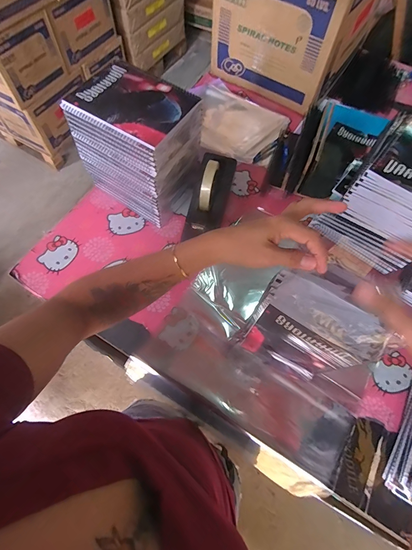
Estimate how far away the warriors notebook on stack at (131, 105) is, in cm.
53.1
